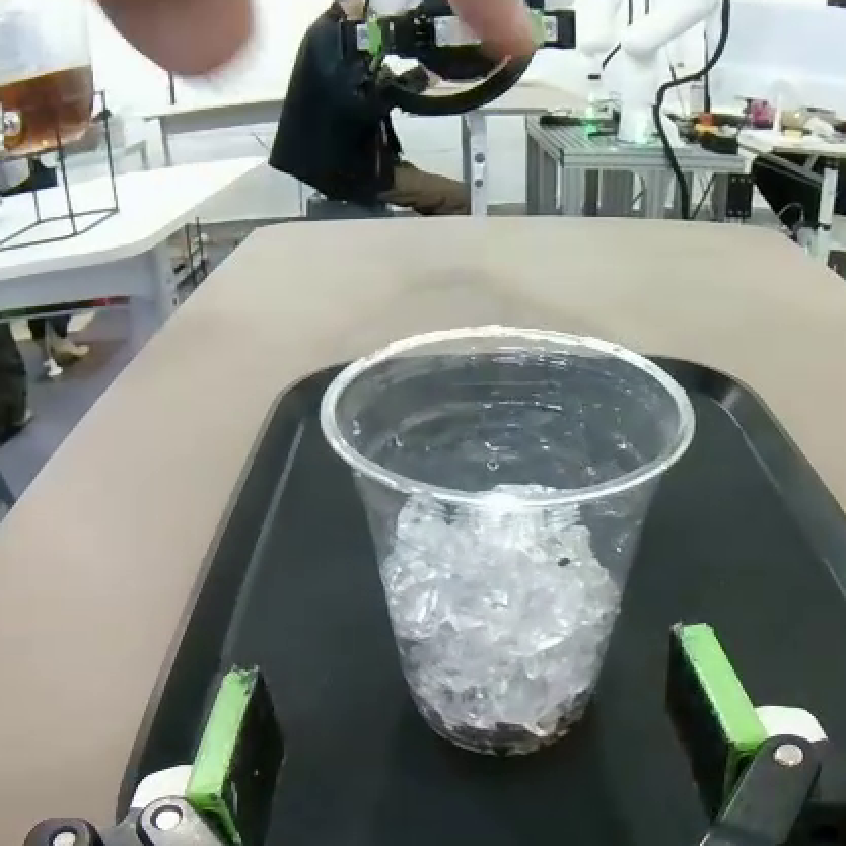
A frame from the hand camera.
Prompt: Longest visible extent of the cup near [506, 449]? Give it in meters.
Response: About 0.111m.

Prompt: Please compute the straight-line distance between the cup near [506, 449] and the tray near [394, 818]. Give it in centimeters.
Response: About 11.7cm.

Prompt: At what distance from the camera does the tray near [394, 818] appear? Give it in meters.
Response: About 0.197m.

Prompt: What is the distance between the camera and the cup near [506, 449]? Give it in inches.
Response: About 8.9in.

